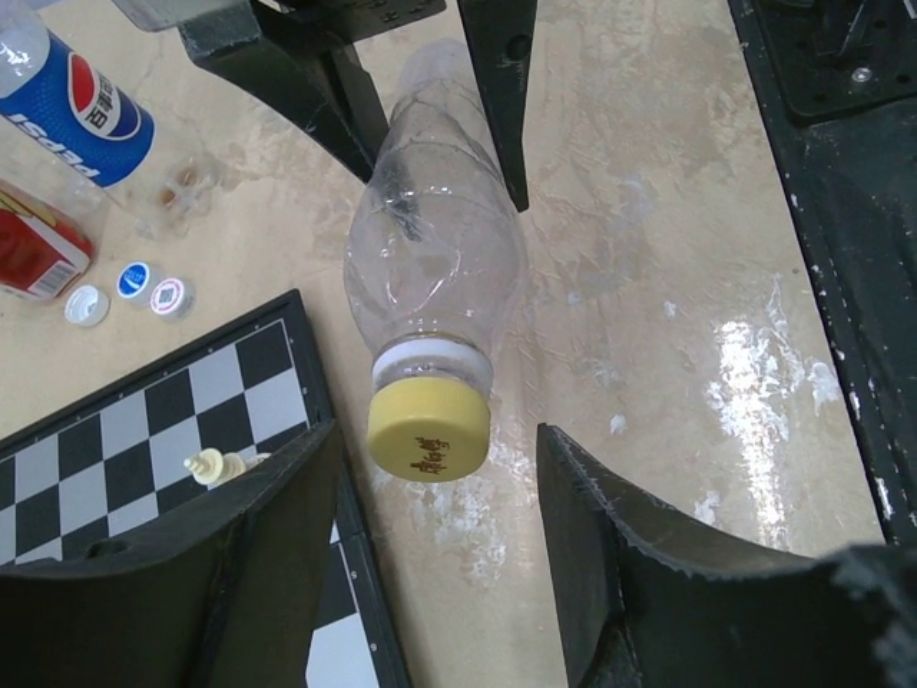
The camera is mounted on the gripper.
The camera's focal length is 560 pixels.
Give the vector from the gripper fingertips to the bottle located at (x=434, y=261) in mm, in the camera frame with x right, y down, z forward.
(-1, -48, 1)

